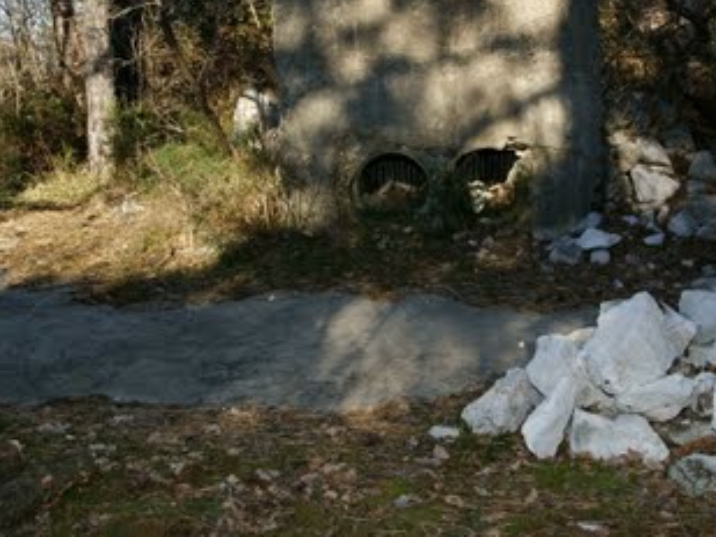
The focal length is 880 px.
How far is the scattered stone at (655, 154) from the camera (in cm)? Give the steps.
Edges: (638, 150), (668, 151)
Real size ≈ 25.8 cm
Size in pixels = √((668 − 638)² + (151 − 150)²) = 30 px
Depth = focal length × real size / size in pixels = 880 × 25.8 / 30 = 756.8 cm
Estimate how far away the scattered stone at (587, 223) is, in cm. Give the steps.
Edges: (573, 227), (603, 218)
Real size ≈ 25.3 cm
Size in pixels = √((603 − 573)² + (227 − 218)²) = 31 px
Depth = focal length × real size / size in pixels = 880 × 25.3 / 31 = 718.2 cm
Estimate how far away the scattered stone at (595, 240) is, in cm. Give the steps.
Edges: (576, 240), (621, 236)
Real size ≈ 35.2 cm
Size in pixels = √((621 − 576)² + (240 − 236)²) = 45 px
Depth = focal length × real size / size in pixels = 880 × 35.2 / 45 = 688.4 cm
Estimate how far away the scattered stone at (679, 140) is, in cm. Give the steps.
Edges: (663, 143), (695, 143)
Real size ≈ 28.2 cm
Size in pixels = 695 − 663 = 32 px
Depth = focal length × real size / size in pixels = 880 × 28.2 / 32 = 775.5 cm
